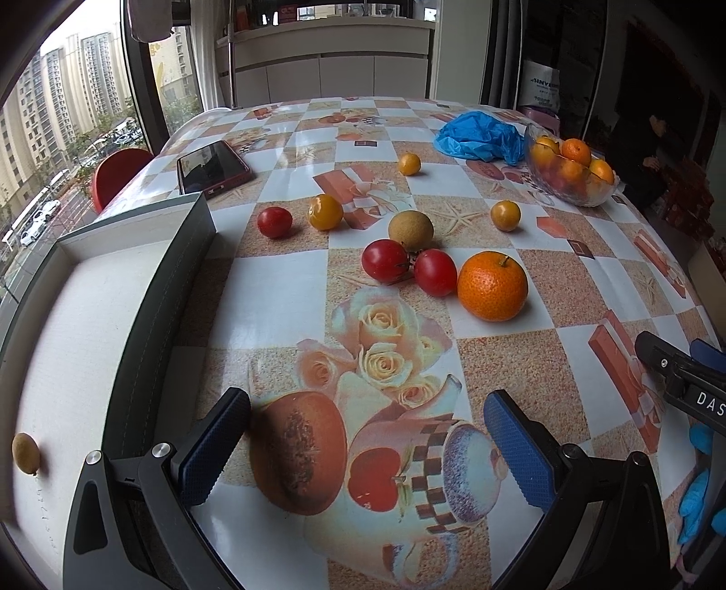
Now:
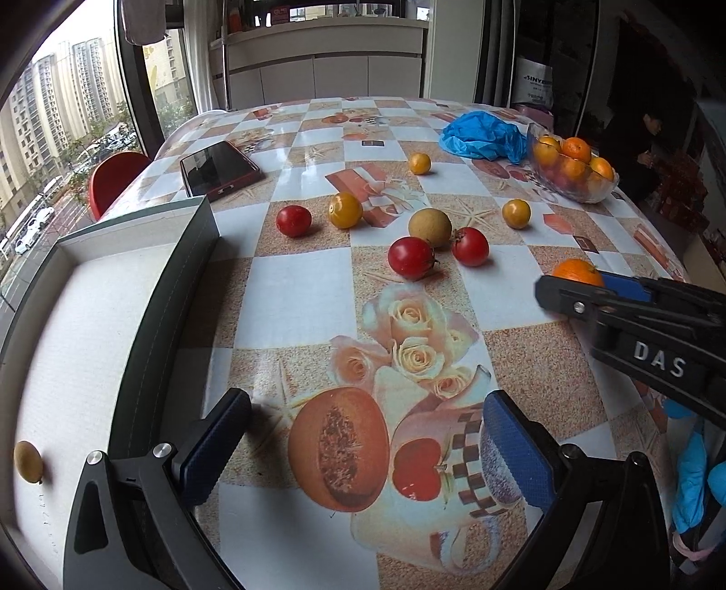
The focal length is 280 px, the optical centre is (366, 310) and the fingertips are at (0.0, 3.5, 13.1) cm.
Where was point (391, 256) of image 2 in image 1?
[365, 259]
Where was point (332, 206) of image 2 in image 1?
[312, 207]
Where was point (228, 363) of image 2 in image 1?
[201, 362]
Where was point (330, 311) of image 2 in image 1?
[300, 314]
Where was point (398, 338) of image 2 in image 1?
[366, 343]
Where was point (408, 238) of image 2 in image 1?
[382, 241]
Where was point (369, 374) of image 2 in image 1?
[333, 379]
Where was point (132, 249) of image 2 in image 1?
[129, 246]
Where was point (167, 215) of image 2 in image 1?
[164, 212]
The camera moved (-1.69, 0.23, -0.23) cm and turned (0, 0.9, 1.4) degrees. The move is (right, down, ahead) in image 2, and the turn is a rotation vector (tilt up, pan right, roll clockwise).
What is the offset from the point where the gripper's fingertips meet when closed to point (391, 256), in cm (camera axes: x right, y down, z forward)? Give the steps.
Same point in image 1: (365, 259)
Lens distortion: small
With the camera's turn undone = (365, 259) rotated by (0, -0.9, -1.4) degrees = (359, 259)
Shift in x = 359 - 391 = -32 px
Pixels from centre = 359 - 366 = -7 px
Depth = (focal length * move right - pixels from centre * move ahead) / shift = (280 * (-1.69) - (-7) * (-0.23)) / (-32) = (-473.2 - 1.61) / (-32) = -474.81 / (-32) = 14.8 cm
Right of the camera = (x - centre x) * depth / focal length = (391 - 366) * 14.8 / 280 = 1.3 cm
Down from the camera = (y - centre y) * depth / focal length = (256 - 310) * 14.8 / 280 = -2.9 cm
From the fingertips = (right, down, depth) - fingertips = (1.3, -2.9, 14.8) - (0.0, 3.5, 13.1) = (1.3, -6.4, 1.7) cm
Between the fingers? no
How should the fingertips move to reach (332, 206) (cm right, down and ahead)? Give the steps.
Same point in image 1: (312, 207)
Lens distortion: too large to triangulate
Estimated depth ~ 16.6 cm
Right of the camera ~ -2.1 cm
Down from the camera ~ -6.5 cm
From the fingertips = (right, down, depth) - fingertips = (-2.1, -6.5, 16.6) - (0.0, 3.5, 13.1) = (-2.1, -10.0, 3.5) cm
Between the fingers? no
